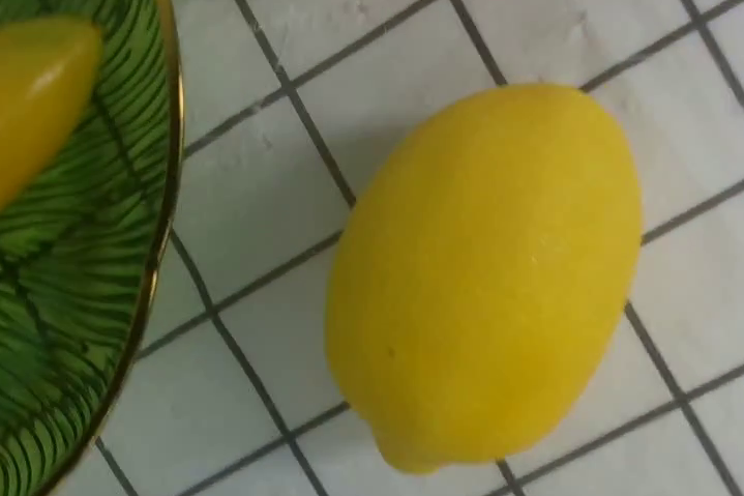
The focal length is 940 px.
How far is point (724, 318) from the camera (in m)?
0.233
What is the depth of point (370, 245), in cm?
19.4
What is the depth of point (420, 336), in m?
0.186
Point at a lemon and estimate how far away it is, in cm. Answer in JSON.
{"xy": [488, 242], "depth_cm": 18.2}
